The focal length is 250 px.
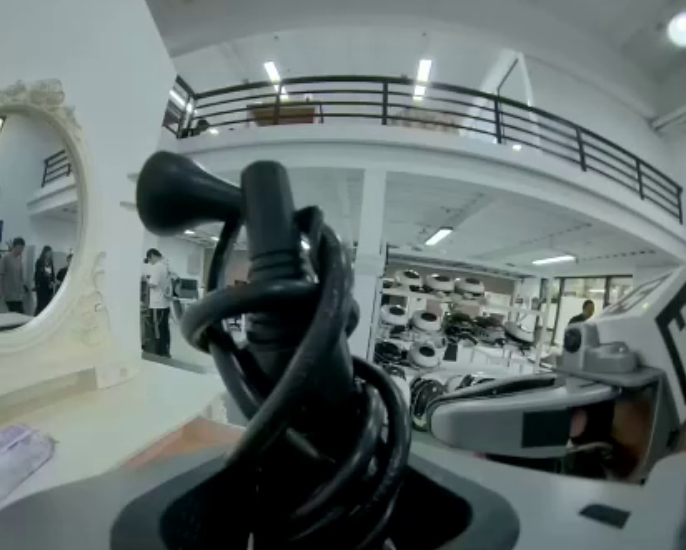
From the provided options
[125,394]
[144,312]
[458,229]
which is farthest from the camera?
[458,229]

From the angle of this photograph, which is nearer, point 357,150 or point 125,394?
point 125,394

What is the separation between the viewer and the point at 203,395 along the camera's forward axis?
0.618 meters

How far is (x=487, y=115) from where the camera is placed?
2.748 meters

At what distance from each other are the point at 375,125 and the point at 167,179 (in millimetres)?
2919

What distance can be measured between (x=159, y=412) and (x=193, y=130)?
3.753m

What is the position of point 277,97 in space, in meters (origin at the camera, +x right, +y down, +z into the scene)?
(-0.779, -2.336, 2.959)

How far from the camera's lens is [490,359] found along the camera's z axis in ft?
10.127

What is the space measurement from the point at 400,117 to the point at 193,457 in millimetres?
3342

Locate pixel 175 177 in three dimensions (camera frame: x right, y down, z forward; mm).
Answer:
(-58, -37, 78)

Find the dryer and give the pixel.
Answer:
(288, 382)

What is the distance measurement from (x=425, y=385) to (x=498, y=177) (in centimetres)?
222.0

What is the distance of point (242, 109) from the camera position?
2.974 m

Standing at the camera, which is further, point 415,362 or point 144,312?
point 144,312

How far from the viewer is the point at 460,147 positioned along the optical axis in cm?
242.9

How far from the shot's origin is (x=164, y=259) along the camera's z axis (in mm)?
3310

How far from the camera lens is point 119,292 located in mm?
686

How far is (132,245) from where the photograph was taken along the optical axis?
76.0 cm
